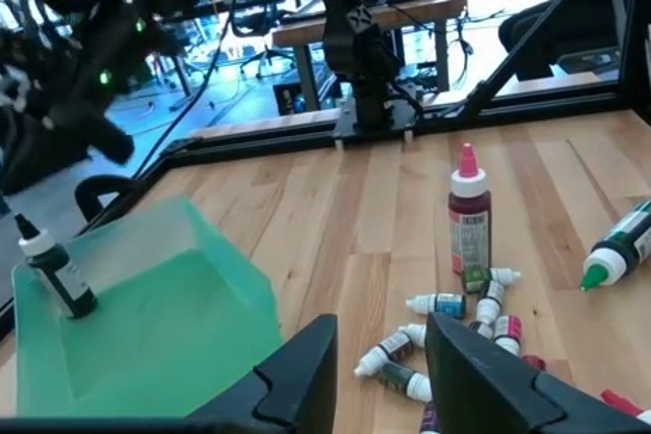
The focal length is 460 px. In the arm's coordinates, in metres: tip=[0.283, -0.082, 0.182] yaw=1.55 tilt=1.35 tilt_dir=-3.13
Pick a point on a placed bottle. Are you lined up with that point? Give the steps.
Placed bottle: pixel (56, 275)
Going straight down, the gripper lands: below the picture
Error right in the picture ≈ -0.315 m
Error up in the picture ≈ 0.282 m
Picture right, in the arm's axes = (cos(yaw), sin(yaw)) = (cos(1.55), sin(1.55)) = (0.021, 1.000)
Picture up, in the arm's axes = (-sin(yaw), cos(yaw)) = (-1.000, 0.021)
Move = error right × picture right + error up × picture up = -0.315 × (0.021, 1.000) + 0.282 × (-1.000, 0.021) = (-0.289, -0.309) m
Goal = tip + move = (0.283, -0.082) + (-0.289, -0.309) = (-0.006, -0.391) m
Distance to move = √((-0.289)² + (-0.309)²) = 0.423 m
Lined up (within 0.02 m)? 0.423 ≥ 0.02, so no
